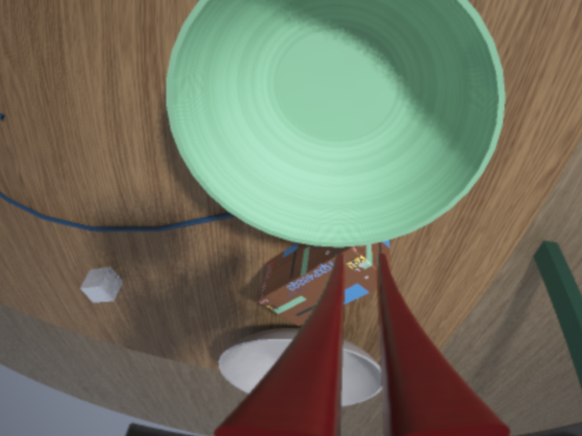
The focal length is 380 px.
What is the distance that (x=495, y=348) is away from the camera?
190.1 centimetres

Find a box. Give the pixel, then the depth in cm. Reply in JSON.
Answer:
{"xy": [309, 274], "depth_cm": 23.8}

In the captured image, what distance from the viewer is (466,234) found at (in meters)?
0.247

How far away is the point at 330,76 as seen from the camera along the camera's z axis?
0.607 feet

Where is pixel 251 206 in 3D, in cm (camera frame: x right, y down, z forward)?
(-2.2, -0.6, 20.6)

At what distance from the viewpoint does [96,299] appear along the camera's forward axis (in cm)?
33.4

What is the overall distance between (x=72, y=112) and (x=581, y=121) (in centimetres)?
33.1

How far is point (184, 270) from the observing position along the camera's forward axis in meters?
0.317

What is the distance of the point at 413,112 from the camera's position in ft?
0.616

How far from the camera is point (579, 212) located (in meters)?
1.185

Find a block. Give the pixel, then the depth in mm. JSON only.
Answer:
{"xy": [101, 284], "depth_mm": 318}

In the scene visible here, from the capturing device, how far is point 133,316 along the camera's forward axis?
0.389 metres

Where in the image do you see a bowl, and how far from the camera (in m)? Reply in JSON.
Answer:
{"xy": [336, 93], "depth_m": 0.191}

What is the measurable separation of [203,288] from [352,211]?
17.9cm

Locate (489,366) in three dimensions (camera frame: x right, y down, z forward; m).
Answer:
(1.242, 0.980, 2.059)

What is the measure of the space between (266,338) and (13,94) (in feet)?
0.919
